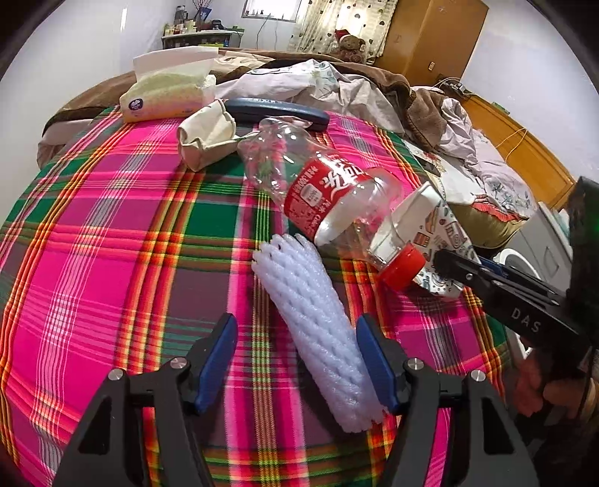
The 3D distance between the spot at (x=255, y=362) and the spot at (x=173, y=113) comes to 32.3 centimetres.
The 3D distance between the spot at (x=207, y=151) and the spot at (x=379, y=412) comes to 21.3 centimetres.
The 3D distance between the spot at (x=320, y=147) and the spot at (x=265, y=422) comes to 16.5 centimetres.
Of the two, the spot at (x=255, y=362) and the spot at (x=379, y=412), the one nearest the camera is the spot at (x=379, y=412).
